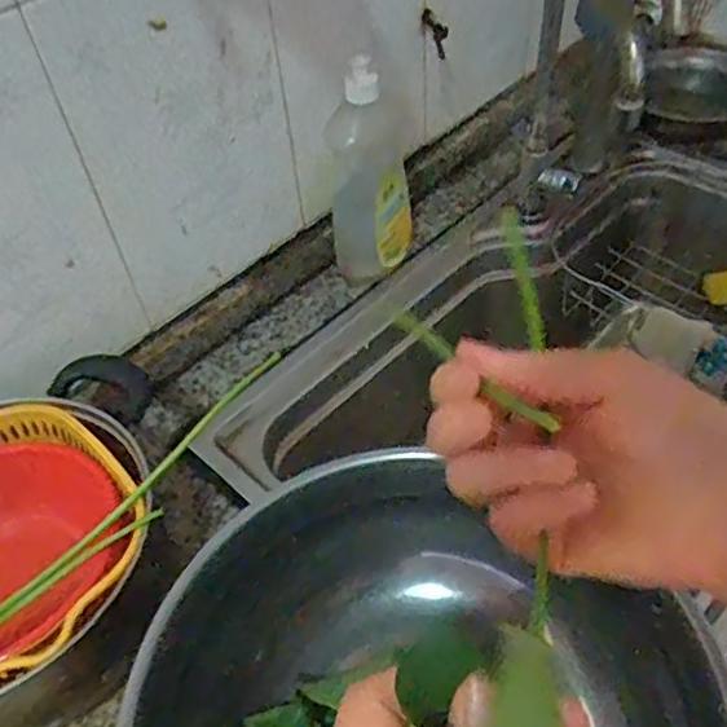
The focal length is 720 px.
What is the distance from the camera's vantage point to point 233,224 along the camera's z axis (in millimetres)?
718

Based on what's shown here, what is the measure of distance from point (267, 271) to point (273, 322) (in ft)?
0.191

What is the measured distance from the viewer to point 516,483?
0.779 feet

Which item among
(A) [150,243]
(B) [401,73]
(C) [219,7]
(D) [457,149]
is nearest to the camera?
(C) [219,7]

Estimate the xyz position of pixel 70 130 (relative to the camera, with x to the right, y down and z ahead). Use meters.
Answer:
(-0.220, -0.175, 0.540)

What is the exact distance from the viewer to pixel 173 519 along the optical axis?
62.1cm

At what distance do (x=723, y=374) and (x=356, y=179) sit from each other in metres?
0.426

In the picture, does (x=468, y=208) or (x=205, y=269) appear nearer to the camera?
(x=205, y=269)

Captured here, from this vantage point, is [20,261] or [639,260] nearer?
[20,261]

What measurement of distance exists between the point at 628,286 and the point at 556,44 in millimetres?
325

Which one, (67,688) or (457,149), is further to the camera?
(457,149)

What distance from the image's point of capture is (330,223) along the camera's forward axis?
78.2cm

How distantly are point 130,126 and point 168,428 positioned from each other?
0.900ft

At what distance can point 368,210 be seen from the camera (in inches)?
29.27

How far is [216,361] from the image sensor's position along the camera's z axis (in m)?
0.734

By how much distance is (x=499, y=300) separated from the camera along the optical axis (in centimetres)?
85.9

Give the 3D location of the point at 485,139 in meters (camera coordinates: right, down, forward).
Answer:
(0.166, -0.305, 0.979)

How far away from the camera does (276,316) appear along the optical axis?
77.0 centimetres

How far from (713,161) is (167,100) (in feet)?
2.325

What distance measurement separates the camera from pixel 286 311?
2.557 feet

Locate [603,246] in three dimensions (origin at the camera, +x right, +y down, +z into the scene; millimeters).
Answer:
(322, -157, 969)

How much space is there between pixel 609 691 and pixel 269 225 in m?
0.532

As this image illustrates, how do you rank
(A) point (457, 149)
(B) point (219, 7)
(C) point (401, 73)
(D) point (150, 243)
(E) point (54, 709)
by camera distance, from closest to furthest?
(E) point (54, 709)
(B) point (219, 7)
(D) point (150, 243)
(C) point (401, 73)
(A) point (457, 149)
